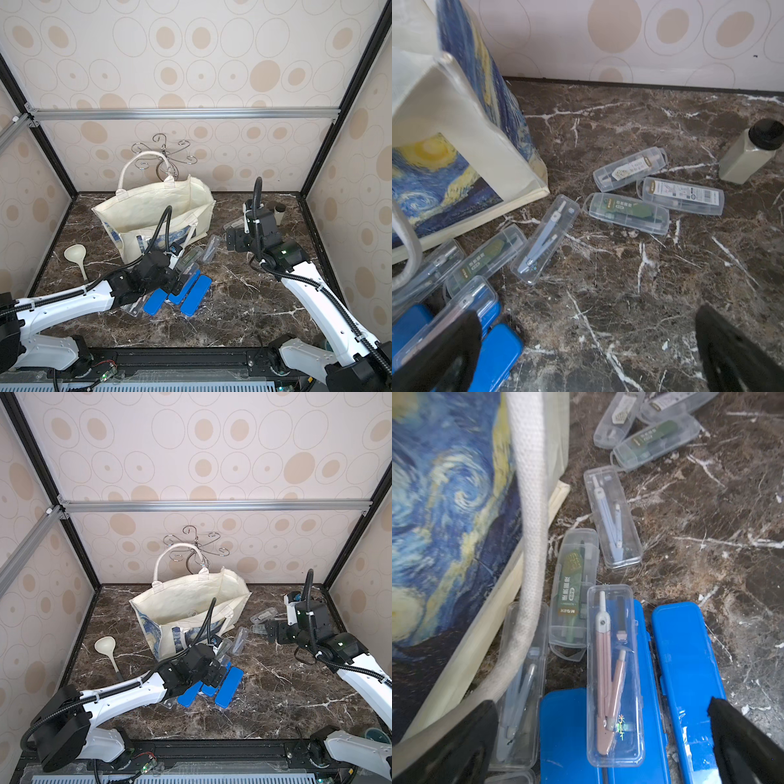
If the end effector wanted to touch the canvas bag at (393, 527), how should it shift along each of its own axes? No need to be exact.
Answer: 10cm to the left, 6cm up, 5cm forward
